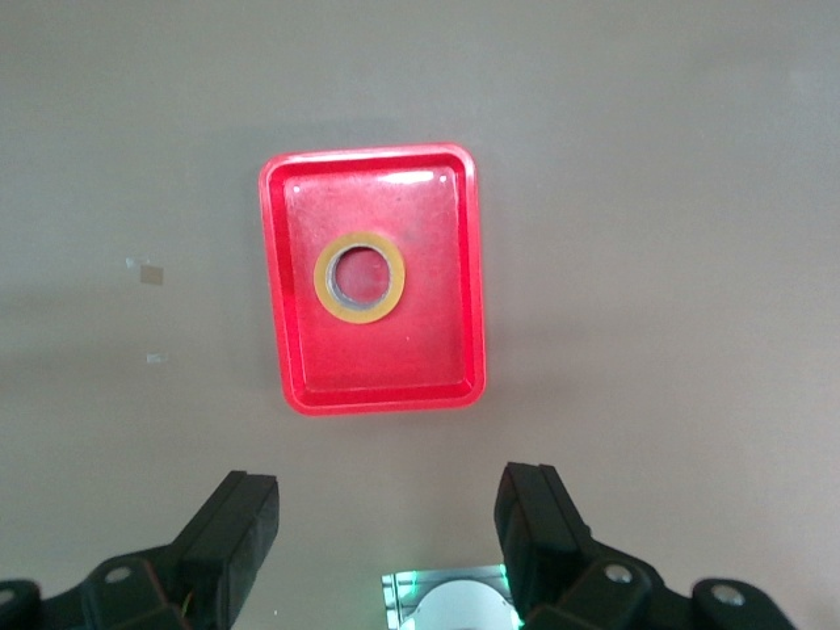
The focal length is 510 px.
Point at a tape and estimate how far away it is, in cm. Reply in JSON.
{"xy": [361, 314], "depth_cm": 62.9}
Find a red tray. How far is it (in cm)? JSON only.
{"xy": [446, 355], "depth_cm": 68.0}
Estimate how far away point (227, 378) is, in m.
0.691
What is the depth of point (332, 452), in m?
0.709
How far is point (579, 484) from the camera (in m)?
0.714
